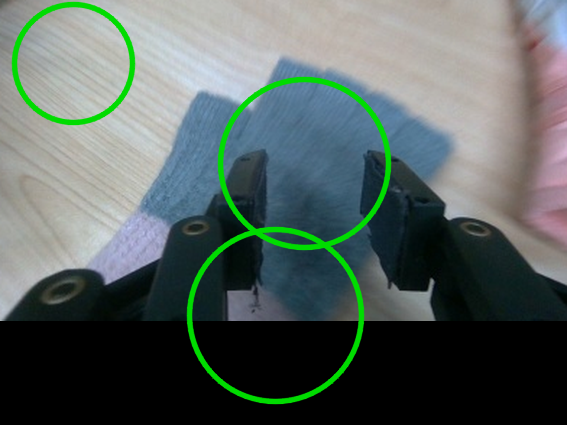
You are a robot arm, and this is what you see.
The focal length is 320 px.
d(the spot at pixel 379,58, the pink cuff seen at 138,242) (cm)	15.4
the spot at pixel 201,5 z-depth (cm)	19.7
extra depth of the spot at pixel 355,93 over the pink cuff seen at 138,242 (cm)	3.0
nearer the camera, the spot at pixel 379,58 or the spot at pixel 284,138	spot at pixel 284,138
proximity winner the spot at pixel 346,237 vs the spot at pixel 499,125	spot at pixel 346,237
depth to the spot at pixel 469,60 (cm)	17.3
